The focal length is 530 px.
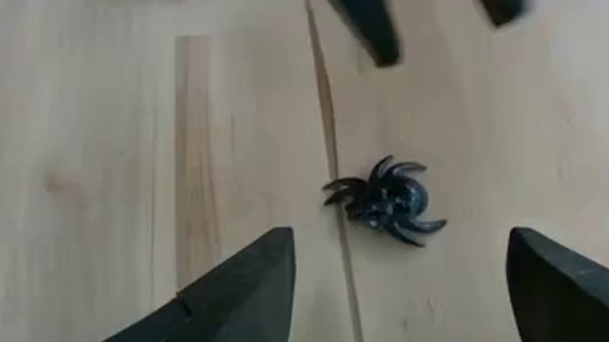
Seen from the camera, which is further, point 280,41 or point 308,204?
point 280,41

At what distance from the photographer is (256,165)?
0.505 feet

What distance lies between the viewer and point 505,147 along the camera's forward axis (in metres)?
0.151

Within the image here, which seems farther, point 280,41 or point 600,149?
point 280,41

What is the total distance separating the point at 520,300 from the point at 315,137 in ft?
0.255

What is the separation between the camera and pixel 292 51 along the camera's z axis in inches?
6.72

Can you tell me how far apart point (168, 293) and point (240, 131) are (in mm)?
50

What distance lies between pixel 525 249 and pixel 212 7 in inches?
5.17

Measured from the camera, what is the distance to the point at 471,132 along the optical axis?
0.153 metres

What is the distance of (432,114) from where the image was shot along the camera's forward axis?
0.157 metres

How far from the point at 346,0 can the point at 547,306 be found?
0.061 meters

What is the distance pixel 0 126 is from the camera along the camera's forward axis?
0.166m

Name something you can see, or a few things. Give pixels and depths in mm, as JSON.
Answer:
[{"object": "small black plastic spider", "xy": [386, 197], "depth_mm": 144}]

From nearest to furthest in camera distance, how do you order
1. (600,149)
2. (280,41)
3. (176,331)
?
1. (176,331)
2. (600,149)
3. (280,41)

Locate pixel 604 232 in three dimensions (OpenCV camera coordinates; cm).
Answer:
(8.2, 1.7, 13.7)

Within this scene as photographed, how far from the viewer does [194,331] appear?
0.066 m

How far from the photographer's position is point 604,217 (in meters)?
0.139

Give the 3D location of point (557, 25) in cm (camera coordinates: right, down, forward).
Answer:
(8.5, -4.9, 16.9)
